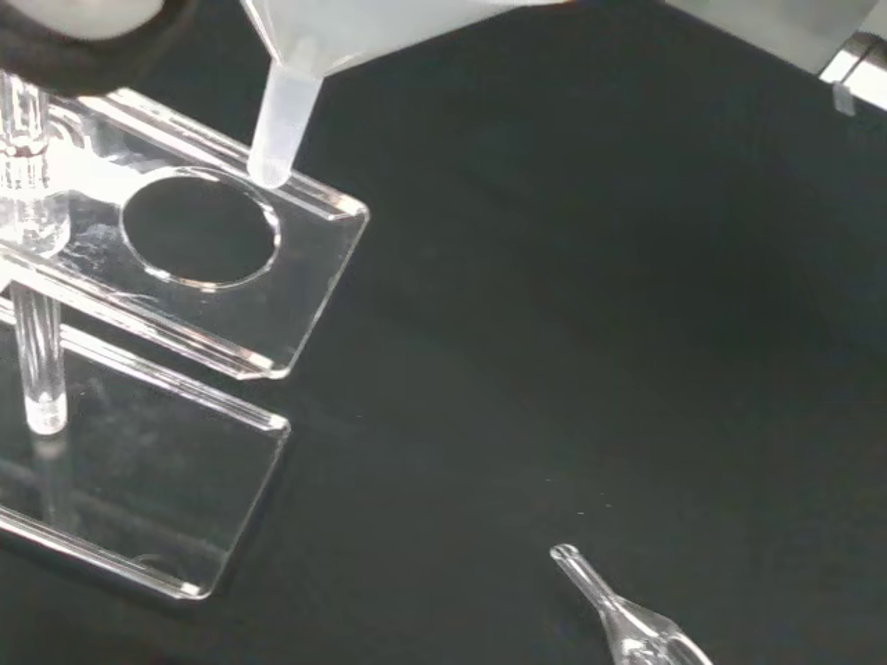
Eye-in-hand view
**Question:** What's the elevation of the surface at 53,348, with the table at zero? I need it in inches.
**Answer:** 2.6 in

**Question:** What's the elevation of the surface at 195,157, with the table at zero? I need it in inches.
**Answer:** 6.9 in

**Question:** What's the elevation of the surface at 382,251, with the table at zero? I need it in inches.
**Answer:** 0.0 in

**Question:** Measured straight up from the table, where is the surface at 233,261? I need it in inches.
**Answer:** 6.9 in

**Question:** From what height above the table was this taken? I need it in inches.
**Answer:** 15.0 in

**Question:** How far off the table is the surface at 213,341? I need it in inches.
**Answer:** 6.8 in

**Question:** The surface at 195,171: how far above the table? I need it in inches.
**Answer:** 6.9 in

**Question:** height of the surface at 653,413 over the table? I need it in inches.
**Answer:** 0.0 in

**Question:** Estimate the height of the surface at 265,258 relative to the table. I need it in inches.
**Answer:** 6.9 in

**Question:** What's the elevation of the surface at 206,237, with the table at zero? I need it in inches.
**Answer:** 6.9 in

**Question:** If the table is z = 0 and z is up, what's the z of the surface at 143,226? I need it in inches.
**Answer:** 6.8 in

